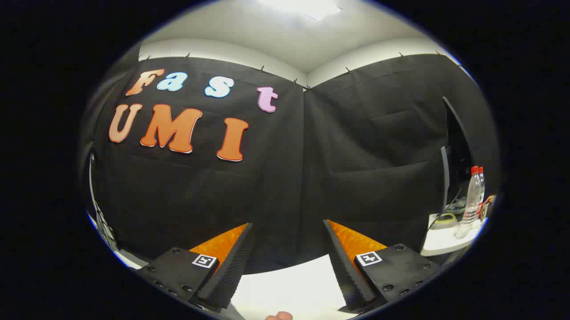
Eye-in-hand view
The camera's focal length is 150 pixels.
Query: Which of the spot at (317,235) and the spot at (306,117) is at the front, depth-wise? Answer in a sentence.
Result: Checking the spot at (317,235) against the spot at (306,117), the one with less depth is the spot at (317,235).
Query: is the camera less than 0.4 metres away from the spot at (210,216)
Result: no
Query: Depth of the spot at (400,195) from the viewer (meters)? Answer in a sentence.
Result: The z-distance from the camera to the spot at (400,195) is 0.550 metres.
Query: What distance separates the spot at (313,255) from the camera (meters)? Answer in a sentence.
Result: From where the picture was taken, the spot at (313,255) is about 0.821 metres away.
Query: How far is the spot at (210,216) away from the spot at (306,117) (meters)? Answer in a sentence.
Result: The distance separating the spot at (210,216) and the spot at (306,117) is roughly 1.049 metres.
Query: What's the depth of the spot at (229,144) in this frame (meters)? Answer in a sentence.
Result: The camera is separated from the spot at (229,144) by 0.774 metres.
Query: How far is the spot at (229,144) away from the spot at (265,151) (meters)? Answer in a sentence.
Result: As the crow flies, the spot at (229,144) to the spot at (265,151) is 0.230 metres.
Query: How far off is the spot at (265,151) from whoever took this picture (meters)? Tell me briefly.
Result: The spot at (265,151) sits 0.888 metres from the camera.
